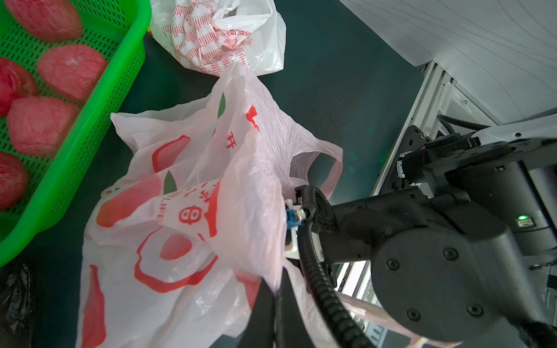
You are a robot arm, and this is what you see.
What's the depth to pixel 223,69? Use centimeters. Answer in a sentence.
That's 31.1 cm.
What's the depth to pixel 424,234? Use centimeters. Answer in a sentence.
That's 11.4 cm.
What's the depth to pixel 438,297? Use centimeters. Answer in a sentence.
That's 11.1 cm.
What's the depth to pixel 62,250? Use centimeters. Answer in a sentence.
That's 26.3 cm.
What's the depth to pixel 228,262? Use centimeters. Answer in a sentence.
That's 10.1 cm.
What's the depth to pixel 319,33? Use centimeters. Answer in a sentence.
That's 44.0 cm.
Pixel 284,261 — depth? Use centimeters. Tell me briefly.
Roughly 9.3 cm from the viewpoint.
